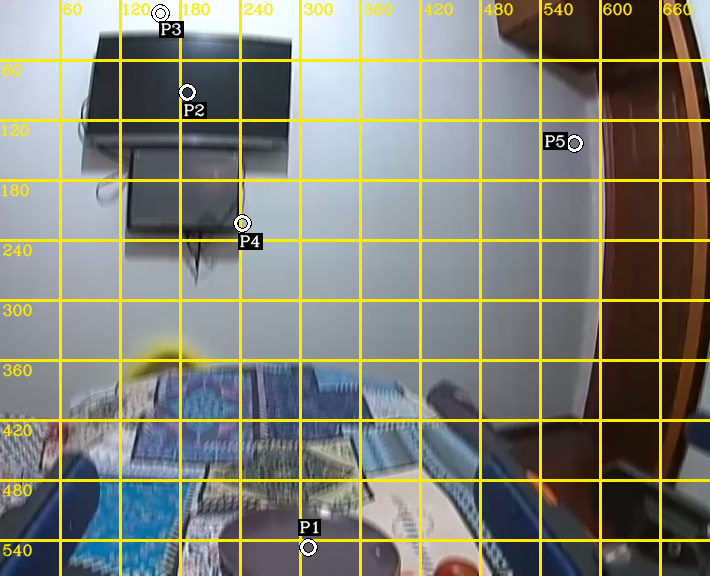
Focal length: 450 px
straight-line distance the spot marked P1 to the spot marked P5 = 2.35 m
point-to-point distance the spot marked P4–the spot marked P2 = 0.52 m
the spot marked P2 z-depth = 1.40 m
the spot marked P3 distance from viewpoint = 1.39 m
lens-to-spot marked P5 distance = 2.14 m
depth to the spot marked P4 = 1.58 m
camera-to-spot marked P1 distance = 0.44 m
